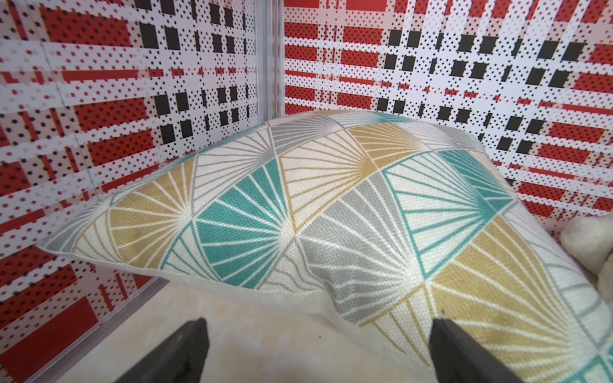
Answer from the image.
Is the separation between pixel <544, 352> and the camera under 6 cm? No
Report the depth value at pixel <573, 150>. Around 37.1 cm
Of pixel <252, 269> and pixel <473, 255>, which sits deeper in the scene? Pixel <252, 269>
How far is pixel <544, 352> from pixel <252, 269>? Around 16.1 cm
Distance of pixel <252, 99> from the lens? Around 45.5 cm
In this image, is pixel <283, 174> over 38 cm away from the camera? No
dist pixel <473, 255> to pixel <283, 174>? Around 12.7 cm
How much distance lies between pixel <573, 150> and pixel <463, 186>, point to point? Around 39.1 cm
